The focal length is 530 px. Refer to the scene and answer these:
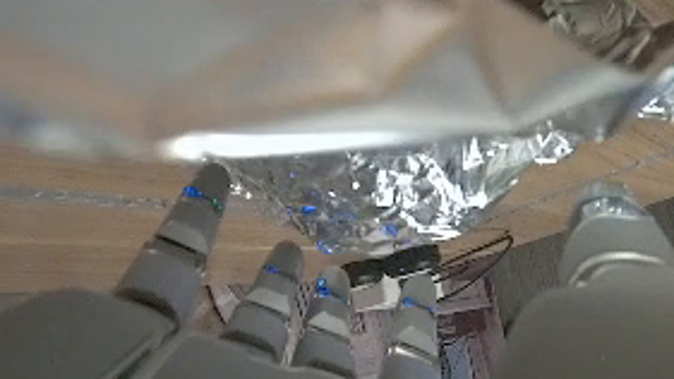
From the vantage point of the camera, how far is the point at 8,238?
1.239 feet

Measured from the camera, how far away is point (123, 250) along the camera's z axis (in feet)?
1.476

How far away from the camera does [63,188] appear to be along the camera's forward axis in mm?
314

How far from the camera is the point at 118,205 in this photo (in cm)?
34.8
